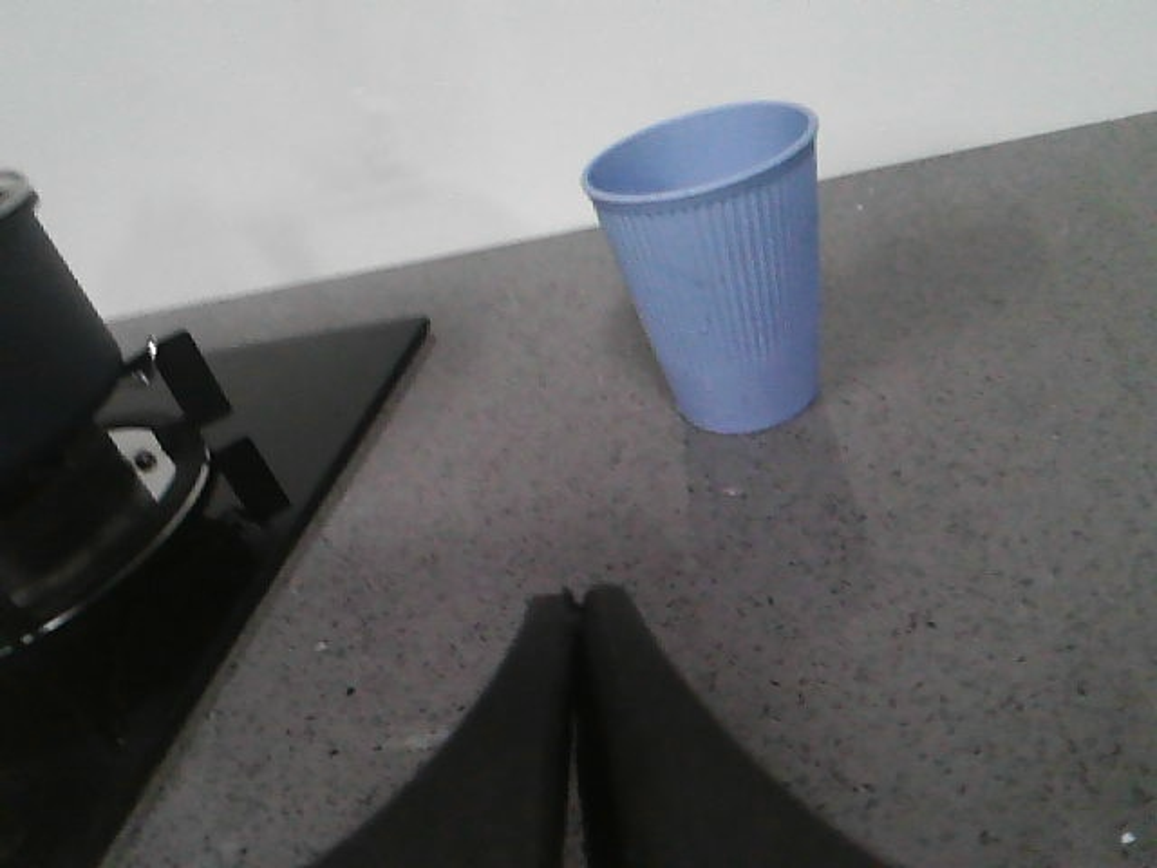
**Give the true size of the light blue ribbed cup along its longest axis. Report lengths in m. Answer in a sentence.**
From one end to the other, the light blue ribbed cup is roughly 0.12 m.

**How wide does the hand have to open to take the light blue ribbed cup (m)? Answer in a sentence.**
From the image, the width of the light blue ribbed cup is estimated at 0.07 m.

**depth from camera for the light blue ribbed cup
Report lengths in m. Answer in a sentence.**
In camera coordinates, the light blue ribbed cup has a depth of 0.27 m.

